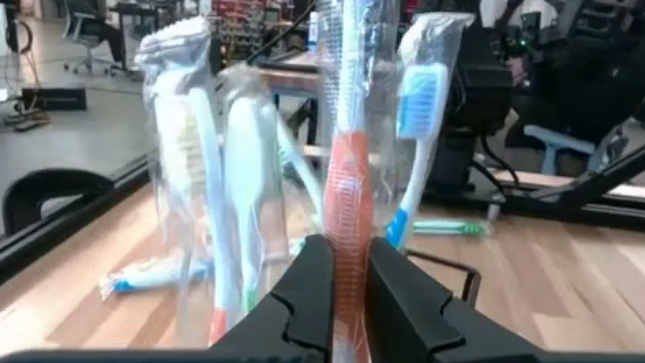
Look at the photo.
How far away from the viewer does the spot at (123, 3) sit?
about 435.3 cm

Compare the depth of the spot at (458, 239) and the orange handle seen at (347, 186); which is closer to the camera?
the orange handle seen at (347, 186)

Is the spot at (422, 30) nearer to the point the photo was taken from than the spot at (92, 306)?
yes

Which one is farther, camera-wise: the spot at (417, 340) or the spot at (431, 63)?
the spot at (431, 63)

What's the distance between the orange handle seen at (347, 186) and the spot at (431, 63)?
about 10.1 cm

